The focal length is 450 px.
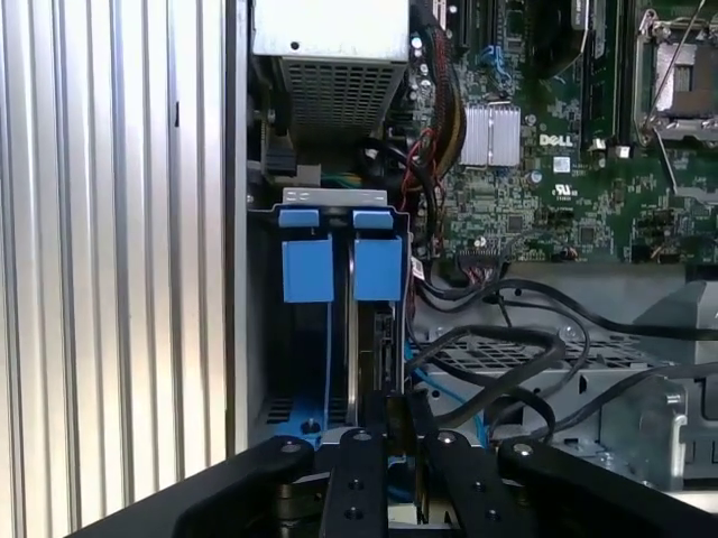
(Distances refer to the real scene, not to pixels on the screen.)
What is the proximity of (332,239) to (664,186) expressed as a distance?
0.293 m

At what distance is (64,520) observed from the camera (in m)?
0.332

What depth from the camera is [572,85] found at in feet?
1.085

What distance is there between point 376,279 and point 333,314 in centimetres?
3.8

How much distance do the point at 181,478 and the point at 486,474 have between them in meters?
0.319

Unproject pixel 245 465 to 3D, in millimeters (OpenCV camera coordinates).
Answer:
(-24, 41, 94)

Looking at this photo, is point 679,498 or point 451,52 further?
point 451,52

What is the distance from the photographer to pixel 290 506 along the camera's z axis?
0.095 m

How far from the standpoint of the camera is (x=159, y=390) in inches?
13.22

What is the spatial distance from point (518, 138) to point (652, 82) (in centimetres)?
11.7

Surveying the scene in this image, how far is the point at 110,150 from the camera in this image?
1.069 feet

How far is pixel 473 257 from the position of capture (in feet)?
1.073

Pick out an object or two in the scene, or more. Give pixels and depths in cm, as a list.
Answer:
- finned silver heatsink [493,135]: 32.0 cm
- green motherboard [582,202]: 33.6 cm

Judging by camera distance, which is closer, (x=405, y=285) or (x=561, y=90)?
(x=405, y=285)

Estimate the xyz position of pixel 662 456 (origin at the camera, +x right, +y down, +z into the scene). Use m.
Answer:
(0.144, 0.086, 0.208)

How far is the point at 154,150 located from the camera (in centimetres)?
33.1

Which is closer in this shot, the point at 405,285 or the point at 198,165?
the point at 405,285

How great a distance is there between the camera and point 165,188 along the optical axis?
0.333 metres
